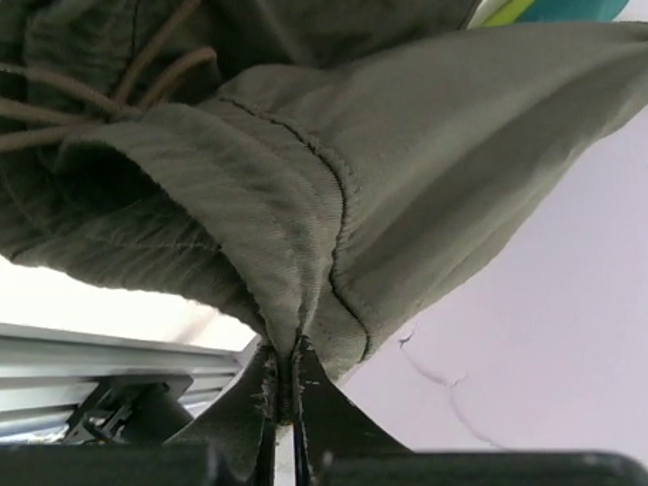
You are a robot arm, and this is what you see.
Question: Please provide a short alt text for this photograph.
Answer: A robot's gripper pinches a drab garment with brown cords above a pale surface.

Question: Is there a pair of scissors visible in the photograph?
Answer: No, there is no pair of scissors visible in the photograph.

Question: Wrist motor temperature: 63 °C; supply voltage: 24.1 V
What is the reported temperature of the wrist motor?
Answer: The wrist motor temperature is reported as 63 °C.

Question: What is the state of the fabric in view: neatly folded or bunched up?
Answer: Bunched up and creased

Question: Under 5.6 centimeters from the camera, point 306,427?
Answer: no

Question: How far does the point near 2,109 lie from the point of view of this shot?
Answer: 17.2 centimeters

Question: Looking from the camera, how much further away is point 562,342 than point 139,309?
Answer: 37.6 centimeters

Question: please estimate depth for point 14,38
Answer: 16.9 centimeters

